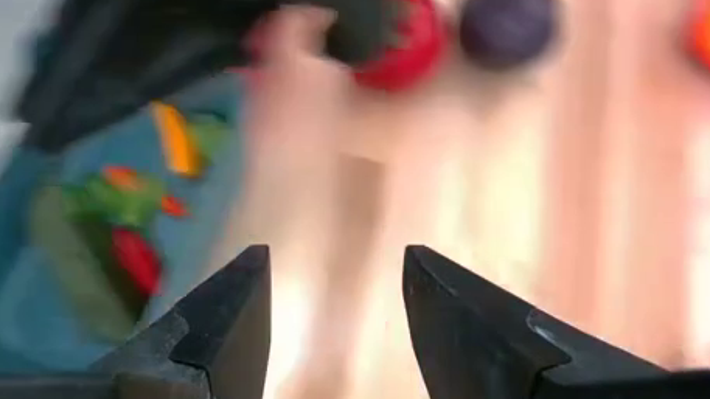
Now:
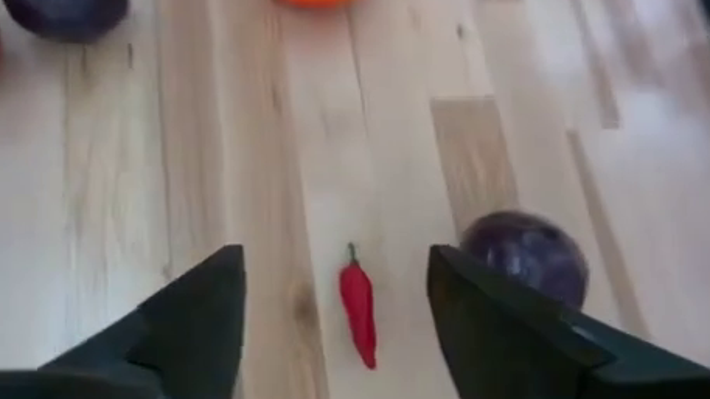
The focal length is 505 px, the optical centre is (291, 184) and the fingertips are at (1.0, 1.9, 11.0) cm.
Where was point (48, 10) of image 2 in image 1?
[496, 40]
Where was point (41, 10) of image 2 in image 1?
[489, 39]
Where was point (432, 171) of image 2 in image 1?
out of view
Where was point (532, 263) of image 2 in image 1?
out of view
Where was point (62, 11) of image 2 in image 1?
[509, 44]
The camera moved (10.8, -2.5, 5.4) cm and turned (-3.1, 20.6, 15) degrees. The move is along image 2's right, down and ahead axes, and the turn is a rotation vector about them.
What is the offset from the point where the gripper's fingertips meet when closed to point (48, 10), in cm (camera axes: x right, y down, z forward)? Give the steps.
Match in image 1: (496, 40)
Lens distortion: small
Corrected for the turn = (496, 40) rotated by (3.1, -20.6, -15) degrees = (263, -3)
Parallax in x = 263 - 48 = 215 px
Pixels from centre = 263 - 291 = -28 px
Depth = (focal length * move right - pixels from centre * move ahead) / parallax = (505 * 10.8 - (-28) * 5.4) / 215 = (5454 - (-151.2)) / 215 = 5605.2 / 215 = 26.1 cm
Right of the camera ≈ -12.6 cm
Down from the camera ≈ -9.1 cm
Offset = (right, down, depth) - fingertips = (-12.6, -9.1, 26.1) - (1.0, 1.9, 11.0) = (-13.6, -11.0, 15.1) cm
Is that point where the fingertips would close? no
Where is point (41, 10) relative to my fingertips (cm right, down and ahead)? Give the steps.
Match in image 1: (489, 39)
Lens distortion: small
Corrected for the turn = (489, 39) rotated by (3.1, -20.6, -15) degrees = (257, -3)
Parallax in x = 257 - 41 = 216 px
Pixels from centre = 257 - 291 = -34 px
Depth = (focal length * move right - pixels from centre * move ahead) / parallax = (505 * 10.8 - (-34) * 5.4) / 216 = (5454 - (-183.6)) / 216 = 5637.6 / 216 = 26.1 cm
Right of the camera ≈ -13.1 cm
Down from the camera ≈ -9.1 cm
Offset = (right, down, depth) - fingertips = (-13.1, -9.1, 26.1) - (1.0, 1.9, 11.0) = (-14.1, -11.0, 15.1) cm
Is that point where the fingertips would close? no
